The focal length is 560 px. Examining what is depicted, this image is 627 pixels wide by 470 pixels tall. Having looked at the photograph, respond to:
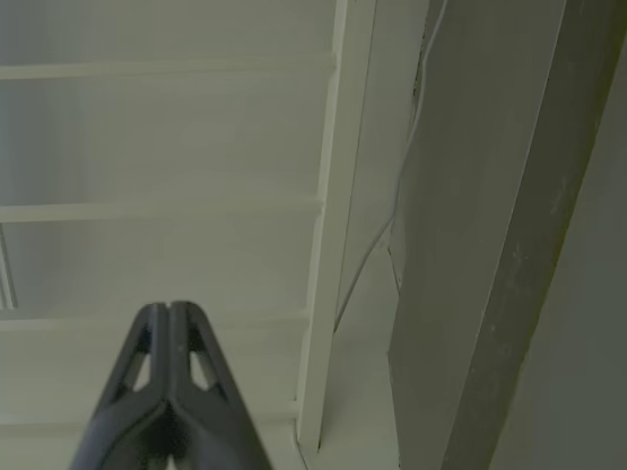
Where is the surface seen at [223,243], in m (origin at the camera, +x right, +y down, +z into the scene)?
(-0.166, 0.015, 1.044)

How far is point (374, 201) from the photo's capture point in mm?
1060

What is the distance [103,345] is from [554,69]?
30.53 inches

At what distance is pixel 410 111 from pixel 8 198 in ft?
2.324

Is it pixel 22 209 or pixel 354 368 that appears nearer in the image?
pixel 22 209

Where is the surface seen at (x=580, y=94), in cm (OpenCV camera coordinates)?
(26.8, -14.5, 68.0)

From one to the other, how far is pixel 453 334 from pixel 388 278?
0.286 m

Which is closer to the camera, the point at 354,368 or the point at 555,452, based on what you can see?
the point at 555,452

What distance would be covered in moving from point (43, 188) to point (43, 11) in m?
0.294

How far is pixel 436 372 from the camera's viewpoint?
2.970 feet

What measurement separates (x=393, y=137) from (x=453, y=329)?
34.5 cm

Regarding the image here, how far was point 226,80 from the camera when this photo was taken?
943 mm

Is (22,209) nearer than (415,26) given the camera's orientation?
Yes

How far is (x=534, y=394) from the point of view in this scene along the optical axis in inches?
31.98

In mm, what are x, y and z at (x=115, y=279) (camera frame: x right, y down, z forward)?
(-370, 83, 1009)

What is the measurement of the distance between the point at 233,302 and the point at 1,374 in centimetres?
46.3

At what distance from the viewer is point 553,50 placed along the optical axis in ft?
2.157

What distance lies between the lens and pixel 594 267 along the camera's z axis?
71.3cm

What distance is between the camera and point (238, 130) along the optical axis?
98.2 centimetres

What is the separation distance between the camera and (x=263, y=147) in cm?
100.6

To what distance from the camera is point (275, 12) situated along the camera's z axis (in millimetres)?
921
